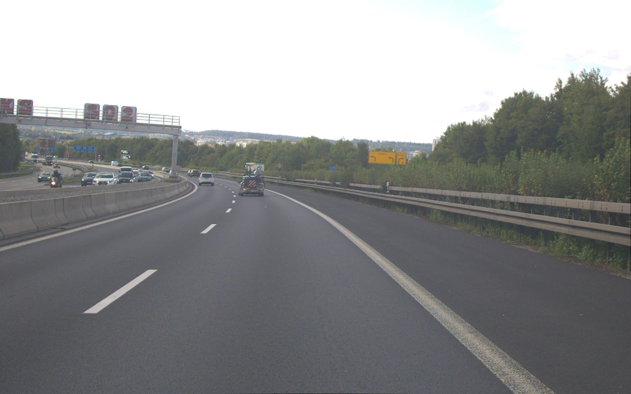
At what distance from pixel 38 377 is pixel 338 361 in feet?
7.89

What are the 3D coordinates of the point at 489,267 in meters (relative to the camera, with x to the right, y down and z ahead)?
(3.00, 1.26, 19.18)

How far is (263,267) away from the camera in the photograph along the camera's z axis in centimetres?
1886

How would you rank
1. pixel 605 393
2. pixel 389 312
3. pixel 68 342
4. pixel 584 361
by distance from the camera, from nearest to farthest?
pixel 605 393 < pixel 584 361 < pixel 68 342 < pixel 389 312

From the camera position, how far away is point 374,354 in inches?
383

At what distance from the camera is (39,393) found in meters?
7.84

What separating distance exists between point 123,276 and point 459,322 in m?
6.72

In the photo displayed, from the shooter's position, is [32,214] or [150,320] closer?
[150,320]

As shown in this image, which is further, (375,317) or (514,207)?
(514,207)

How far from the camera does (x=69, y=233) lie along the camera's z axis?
28763mm

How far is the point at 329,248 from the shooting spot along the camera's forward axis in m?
24.0

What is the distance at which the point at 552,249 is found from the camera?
23.7m

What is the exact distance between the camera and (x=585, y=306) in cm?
1344

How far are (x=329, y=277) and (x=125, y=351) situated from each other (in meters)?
7.49

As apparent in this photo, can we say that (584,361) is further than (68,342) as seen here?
No

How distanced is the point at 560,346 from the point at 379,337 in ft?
5.60

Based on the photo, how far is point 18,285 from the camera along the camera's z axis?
51.2 feet

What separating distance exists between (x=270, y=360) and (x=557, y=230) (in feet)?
60.6

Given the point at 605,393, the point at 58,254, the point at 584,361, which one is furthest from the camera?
the point at 58,254

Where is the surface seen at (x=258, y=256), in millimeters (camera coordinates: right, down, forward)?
(-1037, 1199, 21282)

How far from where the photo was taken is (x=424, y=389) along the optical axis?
8.19m

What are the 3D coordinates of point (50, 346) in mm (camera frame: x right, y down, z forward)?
(-2349, 1363, 10061)

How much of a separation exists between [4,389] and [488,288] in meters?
8.92
